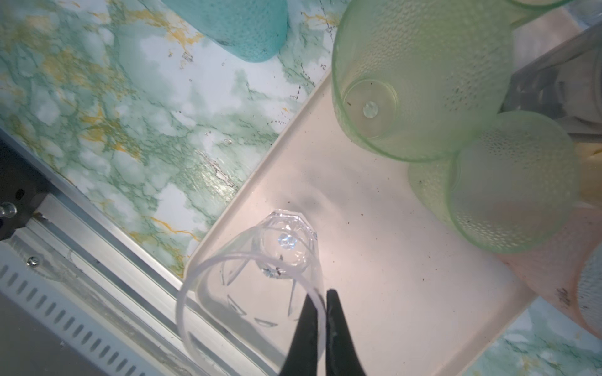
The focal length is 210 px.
**Question:** For this image, determine the depth of pixel 157,311.
**Answer:** The z-distance from the camera to pixel 157,311 is 21.3 centimeters.

**Question:** For this image, determine the depth of pixel 216,335.
**Answer:** The z-distance from the camera to pixel 216,335 is 21.7 centimeters.

**Question:** For this image, determine the depth of pixel 229,37.
**Answer:** The z-distance from the camera to pixel 229,37 is 12.7 centimeters.

**Question:** For this image, determine the depth of pixel 105,92.
**Answer:** The z-distance from the camera to pixel 105,92 is 18.7 centimeters.

**Question:** For this image, determine the depth of pixel 171,121.
**Answer:** The z-distance from the camera to pixel 171,121 is 19.0 centimeters.

